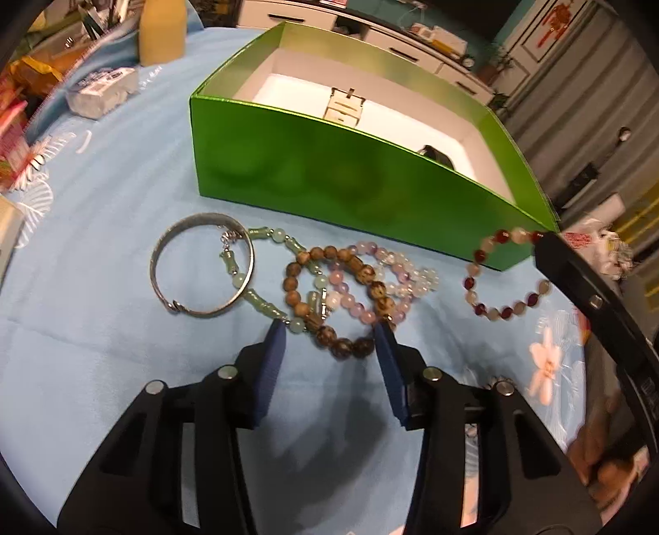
I need to know which of the spot at [543, 307] and the spot at [298, 361] is farther from the camera.
The spot at [543, 307] is further away.

Depth reading at the spot at [453, 254]? Measure in centimeters.
Roughly 18.8cm from the viewpoint.

Q: distance between the spot at [370, 217] and the spot at [298, 361]? Measure in centimeters.
Around 9.4cm, point to point.

